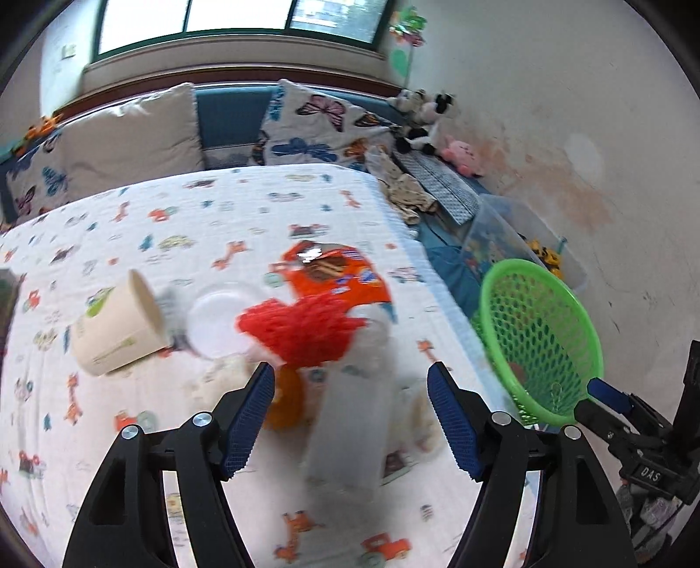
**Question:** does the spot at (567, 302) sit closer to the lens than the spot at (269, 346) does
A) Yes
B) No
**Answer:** B

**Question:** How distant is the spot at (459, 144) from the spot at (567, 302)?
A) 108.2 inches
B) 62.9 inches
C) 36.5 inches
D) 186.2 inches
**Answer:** C

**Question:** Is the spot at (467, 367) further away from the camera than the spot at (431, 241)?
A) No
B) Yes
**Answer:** A

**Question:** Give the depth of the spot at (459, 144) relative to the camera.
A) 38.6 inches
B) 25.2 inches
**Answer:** A

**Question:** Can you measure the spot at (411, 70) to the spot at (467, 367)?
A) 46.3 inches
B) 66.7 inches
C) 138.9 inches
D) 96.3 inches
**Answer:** B

